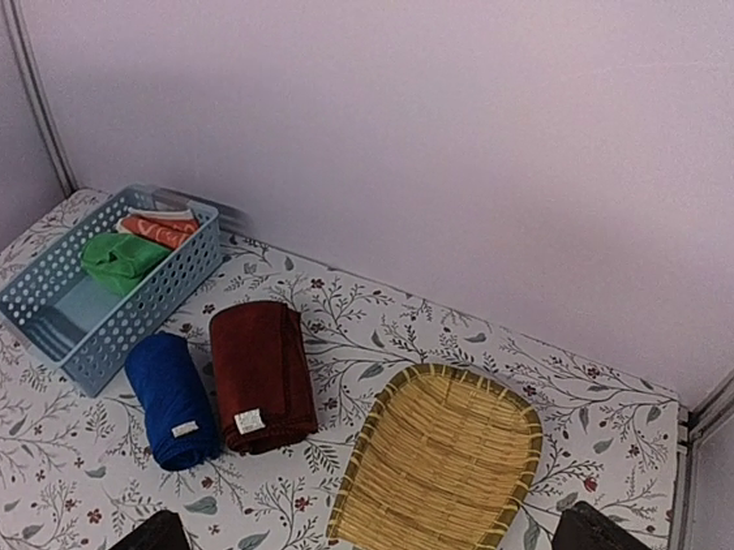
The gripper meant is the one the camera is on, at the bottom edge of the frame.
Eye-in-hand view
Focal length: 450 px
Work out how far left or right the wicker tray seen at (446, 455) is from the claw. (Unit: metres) 0.08 metres to the right.
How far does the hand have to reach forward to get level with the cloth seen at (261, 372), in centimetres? About 29 centimetres.
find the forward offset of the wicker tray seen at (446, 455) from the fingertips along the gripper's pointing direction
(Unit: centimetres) About 25 centimetres.
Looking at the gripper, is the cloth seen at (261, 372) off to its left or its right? Left.
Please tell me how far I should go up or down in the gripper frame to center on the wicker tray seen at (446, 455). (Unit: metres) 0.22 metres down.
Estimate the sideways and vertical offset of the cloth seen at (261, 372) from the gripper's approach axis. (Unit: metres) 0.10 metres to the left, 0.14 metres down.
